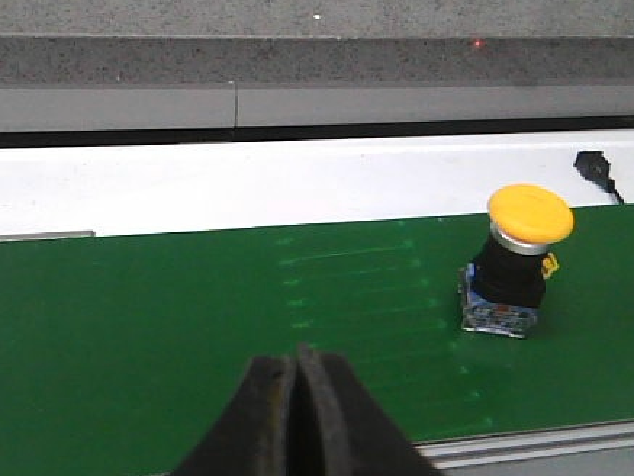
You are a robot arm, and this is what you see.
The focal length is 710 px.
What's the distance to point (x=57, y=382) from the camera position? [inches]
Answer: 12.7 inches
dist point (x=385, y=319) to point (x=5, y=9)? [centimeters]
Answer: 36.4 centimeters
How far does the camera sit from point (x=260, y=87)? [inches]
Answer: 22.3 inches
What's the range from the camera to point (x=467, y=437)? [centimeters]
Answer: 32.6 centimeters
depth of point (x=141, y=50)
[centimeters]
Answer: 51.3 centimeters
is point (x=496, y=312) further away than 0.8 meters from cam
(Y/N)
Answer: N
